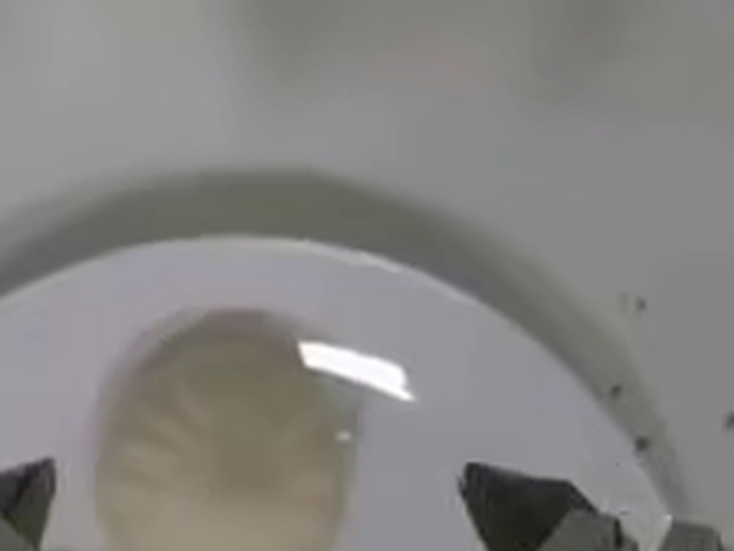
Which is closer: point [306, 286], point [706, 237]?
Point [306, 286], it seems.

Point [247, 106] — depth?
About 36.0 centimeters from the camera.

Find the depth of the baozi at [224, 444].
The baozi at [224, 444] sits about 34.4 centimeters away.

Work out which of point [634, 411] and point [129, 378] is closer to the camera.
Point [129, 378], it seems.

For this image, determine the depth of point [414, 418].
About 36.2 centimeters.

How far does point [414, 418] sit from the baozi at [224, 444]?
Roughly 6.4 centimeters.

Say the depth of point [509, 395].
The camera is 36.1 centimeters from point [509, 395].

